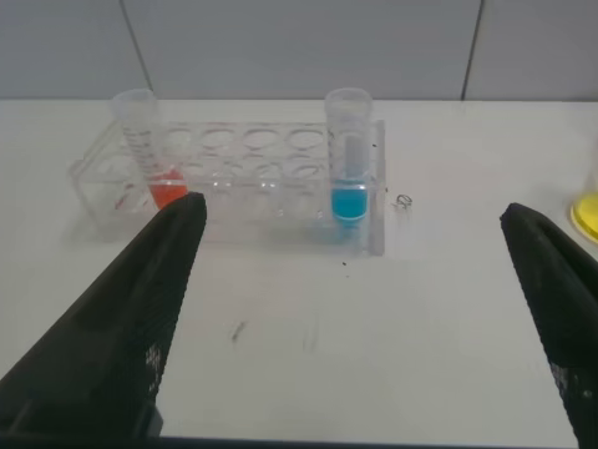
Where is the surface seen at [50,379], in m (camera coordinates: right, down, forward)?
(-0.040, 0.025, 0.067)

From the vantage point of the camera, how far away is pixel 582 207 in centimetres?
32.3

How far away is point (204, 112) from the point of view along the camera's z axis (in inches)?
20.61

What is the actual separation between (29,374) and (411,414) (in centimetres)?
21.8

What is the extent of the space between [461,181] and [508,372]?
0.632ft

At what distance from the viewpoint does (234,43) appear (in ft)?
1.58

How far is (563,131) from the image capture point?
425mm

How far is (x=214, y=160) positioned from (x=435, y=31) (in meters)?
0.29

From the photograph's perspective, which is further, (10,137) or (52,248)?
(10,137)

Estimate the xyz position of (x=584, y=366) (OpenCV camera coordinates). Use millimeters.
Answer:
(58, 29, 78)

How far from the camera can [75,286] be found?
346mm

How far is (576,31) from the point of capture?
41.6 cm

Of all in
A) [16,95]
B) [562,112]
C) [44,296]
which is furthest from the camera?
[16,95]

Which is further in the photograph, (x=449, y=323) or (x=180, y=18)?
(x=180, y=18)

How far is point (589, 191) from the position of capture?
31.2cm

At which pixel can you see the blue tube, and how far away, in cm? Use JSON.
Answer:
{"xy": [351, 208], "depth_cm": 30.8}

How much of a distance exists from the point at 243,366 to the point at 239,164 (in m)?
0.15

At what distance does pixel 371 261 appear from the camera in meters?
0.32
